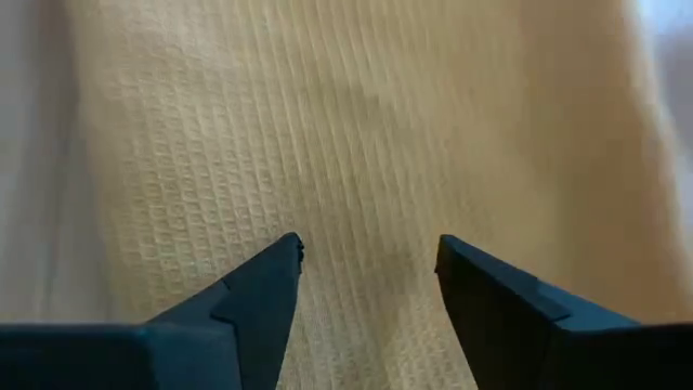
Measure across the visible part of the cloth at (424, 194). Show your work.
Physical size ~ 21.0 cm
Edges: (97, 194), (672, 194)
Size in the image = 672 - 97 = 575 px
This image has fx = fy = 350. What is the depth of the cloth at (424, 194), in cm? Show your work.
Depth = focal length * physical size / size in the image = 350 * 21.0 / 575 = 12.8 cm
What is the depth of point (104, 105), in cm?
11.3
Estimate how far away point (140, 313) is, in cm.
11.4
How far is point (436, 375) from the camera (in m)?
0.13
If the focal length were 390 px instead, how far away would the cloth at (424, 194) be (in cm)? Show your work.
Depth = focal length * physical size / size in the image = 390 * 21.0 / 575 = 14.2 cm
